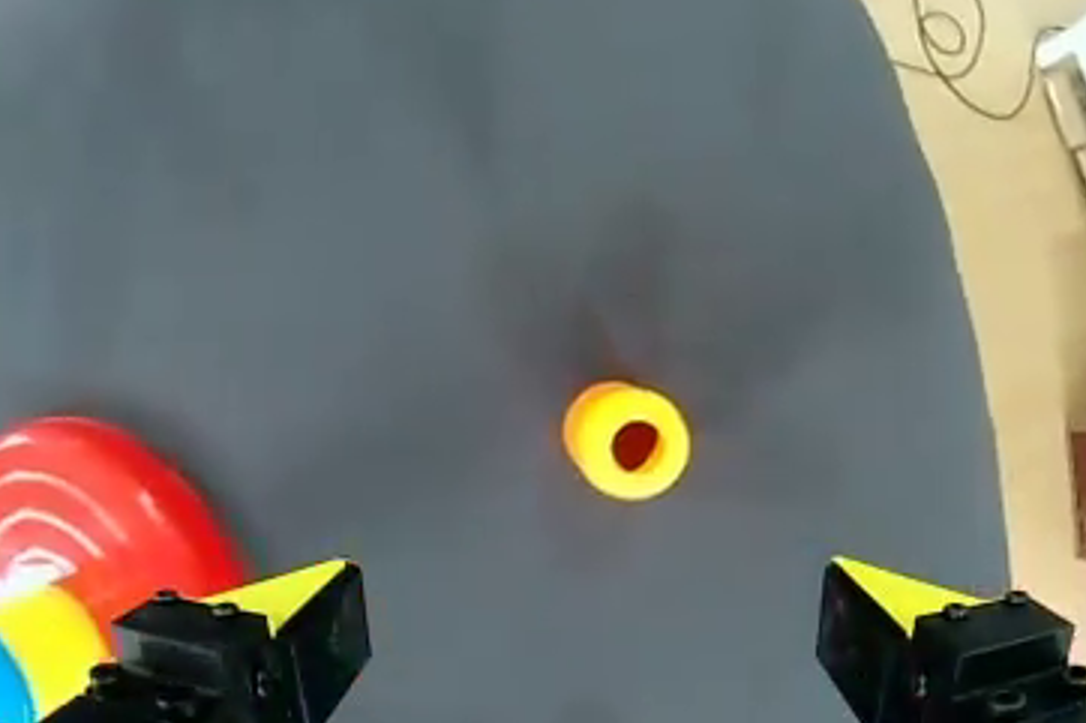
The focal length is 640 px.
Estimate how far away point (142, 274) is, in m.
0.186
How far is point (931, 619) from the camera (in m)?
0.076
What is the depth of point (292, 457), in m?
0.192
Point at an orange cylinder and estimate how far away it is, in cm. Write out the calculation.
Position in the image: (628, 436)
Edges: (627, 385), (627, 499)
Apparent size = 499 - 385 = 114 px
Actual size: about 3.0 cm
Depth = focal length * actual size / apparent size = 640 * 3.0 / 114 = 16.8 cm
